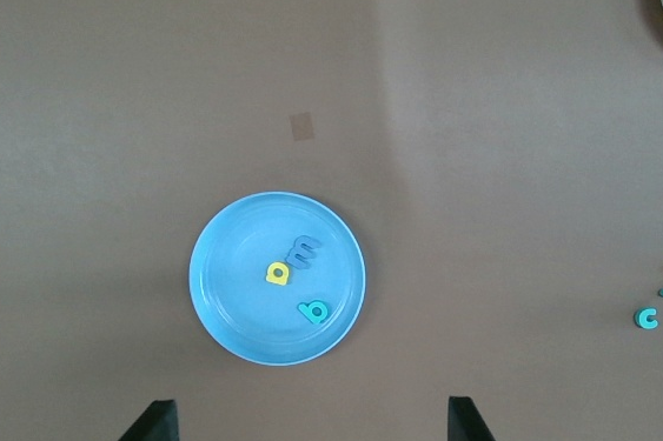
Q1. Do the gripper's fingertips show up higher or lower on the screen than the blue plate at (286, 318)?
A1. Lower

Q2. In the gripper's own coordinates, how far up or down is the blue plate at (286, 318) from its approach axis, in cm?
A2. Down by 7 cm

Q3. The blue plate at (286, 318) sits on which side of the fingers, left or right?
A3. Left

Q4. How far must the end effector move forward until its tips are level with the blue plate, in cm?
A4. 37 cm

